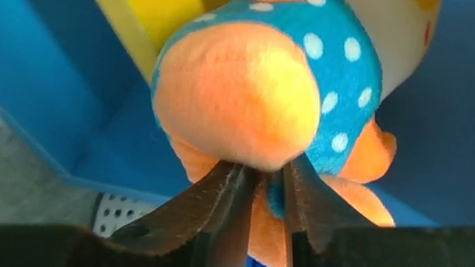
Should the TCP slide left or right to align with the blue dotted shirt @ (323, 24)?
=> Right.
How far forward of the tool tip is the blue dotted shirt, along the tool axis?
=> 25 mm.
